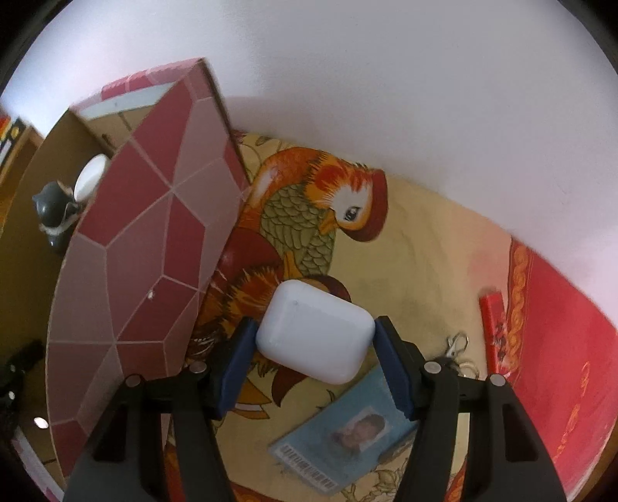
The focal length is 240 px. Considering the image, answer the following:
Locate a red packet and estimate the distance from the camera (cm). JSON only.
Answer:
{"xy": [493, 321], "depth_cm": 13.6}

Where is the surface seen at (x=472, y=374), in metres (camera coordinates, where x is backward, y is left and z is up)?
(-0.131, -0.132, -0.093)

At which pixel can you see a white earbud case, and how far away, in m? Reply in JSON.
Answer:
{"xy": [315, 330], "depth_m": 0.108}

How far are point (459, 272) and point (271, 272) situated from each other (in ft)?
0.47

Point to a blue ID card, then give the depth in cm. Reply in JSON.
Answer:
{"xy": [348, 436], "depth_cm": 12.4}

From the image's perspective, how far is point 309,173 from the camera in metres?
0.18

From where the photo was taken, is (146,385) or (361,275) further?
(361,275)

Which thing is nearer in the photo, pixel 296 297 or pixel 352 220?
pixel 296 297

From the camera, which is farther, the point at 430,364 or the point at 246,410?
the point at 246,410

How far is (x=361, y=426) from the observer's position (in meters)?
0.13

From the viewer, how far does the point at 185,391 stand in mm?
62

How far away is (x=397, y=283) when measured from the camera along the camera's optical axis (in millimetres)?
155

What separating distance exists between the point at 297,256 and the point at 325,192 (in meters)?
0.06

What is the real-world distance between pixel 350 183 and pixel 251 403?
0.18 metres

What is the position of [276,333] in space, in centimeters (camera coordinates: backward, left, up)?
(-10.7, 1.3, -3.7)

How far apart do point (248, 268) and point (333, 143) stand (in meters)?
0.13

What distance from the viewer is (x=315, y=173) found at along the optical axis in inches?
7.07

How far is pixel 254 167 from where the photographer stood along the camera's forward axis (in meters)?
0.18

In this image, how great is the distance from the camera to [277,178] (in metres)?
0.18

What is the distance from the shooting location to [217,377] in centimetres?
7.3
